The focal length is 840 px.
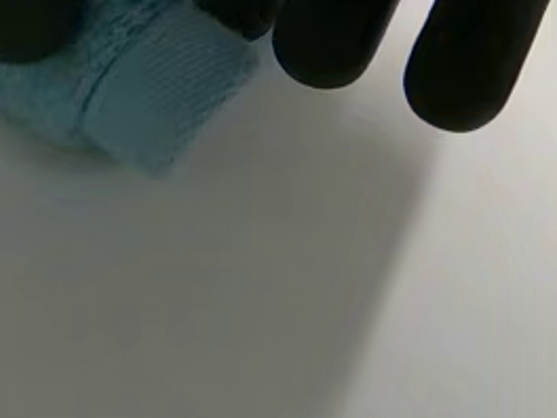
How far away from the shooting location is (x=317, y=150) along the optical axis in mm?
171

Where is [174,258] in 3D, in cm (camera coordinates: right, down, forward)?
(-1.7, 0.8, 13.5)

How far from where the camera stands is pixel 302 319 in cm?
14.3

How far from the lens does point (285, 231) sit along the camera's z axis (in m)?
0.152

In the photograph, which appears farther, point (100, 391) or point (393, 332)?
point (393, 332)

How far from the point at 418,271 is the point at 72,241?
0.235 ft

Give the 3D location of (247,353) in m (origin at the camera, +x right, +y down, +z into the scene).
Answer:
(-0.005, 0.022, 0.132)

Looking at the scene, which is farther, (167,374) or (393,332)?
(393,332)

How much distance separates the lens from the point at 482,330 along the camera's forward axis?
0.551 feet

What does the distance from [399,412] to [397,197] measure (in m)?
0.048

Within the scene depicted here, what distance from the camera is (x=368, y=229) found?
0.540 ft

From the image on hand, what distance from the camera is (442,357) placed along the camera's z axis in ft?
0.516

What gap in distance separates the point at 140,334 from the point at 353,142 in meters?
0.073

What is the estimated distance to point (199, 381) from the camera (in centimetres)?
12.5

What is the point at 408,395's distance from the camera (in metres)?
0.146

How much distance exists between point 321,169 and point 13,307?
7.3cm

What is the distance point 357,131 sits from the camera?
0.182 metres

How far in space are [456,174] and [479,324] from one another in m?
0.038

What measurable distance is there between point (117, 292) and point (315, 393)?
3.5 centimetres

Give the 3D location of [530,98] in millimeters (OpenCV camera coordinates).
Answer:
(69, -31, 233)
